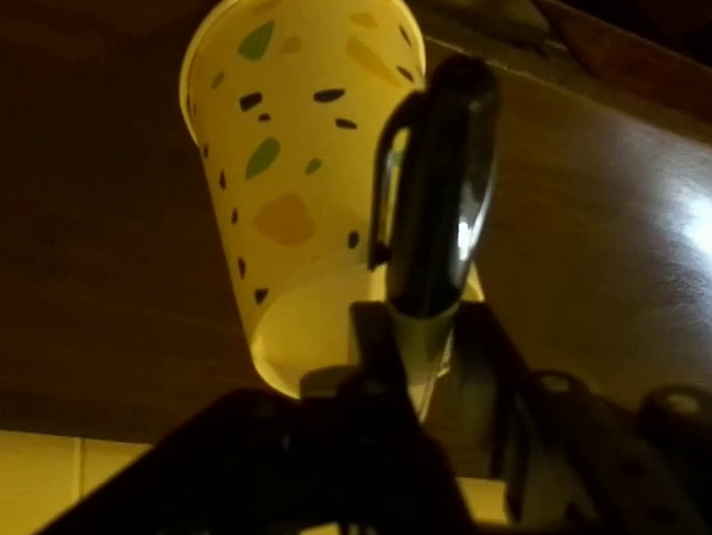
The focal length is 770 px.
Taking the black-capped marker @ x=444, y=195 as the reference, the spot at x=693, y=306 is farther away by 11.2 inches.
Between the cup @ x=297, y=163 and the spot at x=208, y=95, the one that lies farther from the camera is the spot at x=208, y=95.
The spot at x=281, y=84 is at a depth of 8.1 inches.
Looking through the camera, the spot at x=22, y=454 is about 14.9 inches away.
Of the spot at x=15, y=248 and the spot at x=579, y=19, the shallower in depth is the spot at x=15, y=248.
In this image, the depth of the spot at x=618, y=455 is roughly 4.1 inches.
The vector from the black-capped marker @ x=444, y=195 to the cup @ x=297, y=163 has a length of 2.5 inches.
